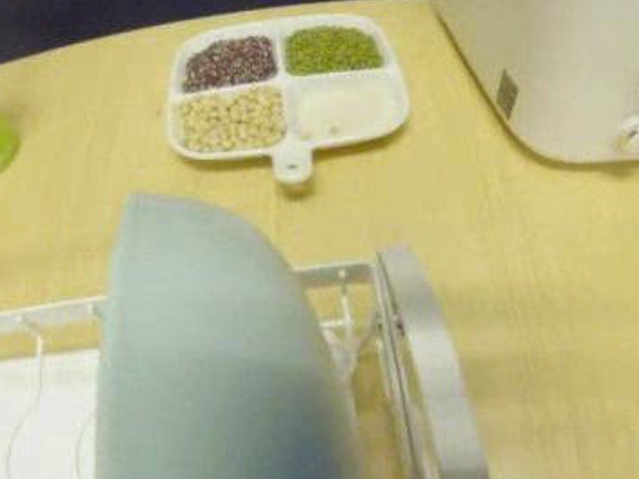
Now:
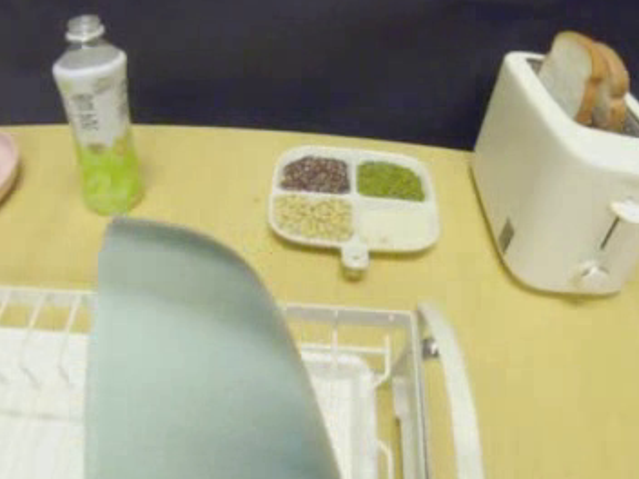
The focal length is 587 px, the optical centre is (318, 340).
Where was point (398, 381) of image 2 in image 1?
[380, 349]
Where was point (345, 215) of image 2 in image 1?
[274, 107]
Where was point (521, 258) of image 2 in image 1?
[536, 123]
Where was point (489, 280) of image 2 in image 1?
[494, 159]
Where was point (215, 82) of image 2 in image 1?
out of view
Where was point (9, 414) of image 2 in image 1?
out of view
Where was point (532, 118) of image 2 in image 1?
out of view
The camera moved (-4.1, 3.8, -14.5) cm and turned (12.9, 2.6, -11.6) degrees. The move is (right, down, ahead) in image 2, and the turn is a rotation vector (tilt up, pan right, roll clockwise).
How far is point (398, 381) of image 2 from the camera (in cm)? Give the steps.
Match in image 1: (380, 349)
Lens distortion: too large to triangulate
Estimated depth ≈ 42.0 cm
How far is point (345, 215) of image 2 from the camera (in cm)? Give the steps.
Match in image 1: (274, 107)
Lens distortion: too large to triangulate
Estimated depth ≈ 54.3 cm
